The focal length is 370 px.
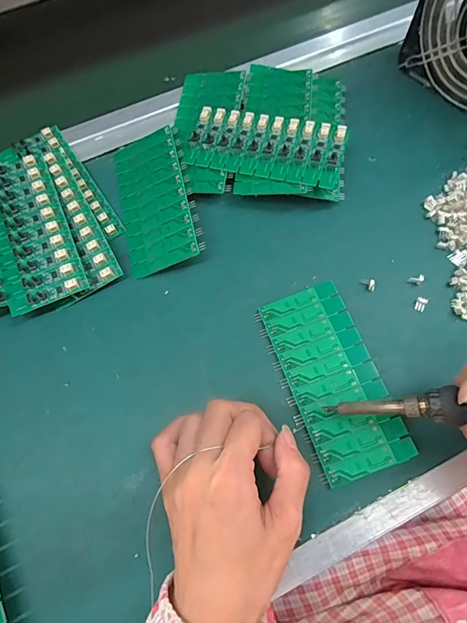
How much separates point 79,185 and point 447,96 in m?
0.370

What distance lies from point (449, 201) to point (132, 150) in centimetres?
29.2

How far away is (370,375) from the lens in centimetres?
27.0

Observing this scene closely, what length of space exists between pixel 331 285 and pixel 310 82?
8.02 inches

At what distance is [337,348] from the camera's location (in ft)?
0.914

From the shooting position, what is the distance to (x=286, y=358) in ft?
0.929

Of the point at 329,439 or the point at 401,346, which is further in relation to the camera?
the point at 401,346

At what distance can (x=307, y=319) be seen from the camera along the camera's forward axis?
0.290m

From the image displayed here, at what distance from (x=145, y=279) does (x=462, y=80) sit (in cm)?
35.0

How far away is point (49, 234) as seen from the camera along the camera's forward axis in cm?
30.6

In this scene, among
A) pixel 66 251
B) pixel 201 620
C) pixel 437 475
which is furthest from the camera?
pixel 437 475

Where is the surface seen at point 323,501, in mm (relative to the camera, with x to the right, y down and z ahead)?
(61, 128, 252)

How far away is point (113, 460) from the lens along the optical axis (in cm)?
26.5

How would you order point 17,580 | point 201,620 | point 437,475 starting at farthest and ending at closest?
1. point 437,475
2. point 17,580
3. point 201,620

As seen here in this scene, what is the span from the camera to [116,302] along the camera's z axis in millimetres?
309

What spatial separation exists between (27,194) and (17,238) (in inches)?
1.77

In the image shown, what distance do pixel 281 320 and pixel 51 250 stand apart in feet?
0.640

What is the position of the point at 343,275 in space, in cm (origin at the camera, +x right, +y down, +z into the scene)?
(9.2, -3.1, 31.3)

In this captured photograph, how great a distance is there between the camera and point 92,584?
0.240 metres

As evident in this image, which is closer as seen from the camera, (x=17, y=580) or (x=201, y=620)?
(x=201, y=620)

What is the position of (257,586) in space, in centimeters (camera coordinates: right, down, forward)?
(1.3, 14.3, 19.4)

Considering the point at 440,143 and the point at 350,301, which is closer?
the point at 350,301

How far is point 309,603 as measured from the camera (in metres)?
0.331
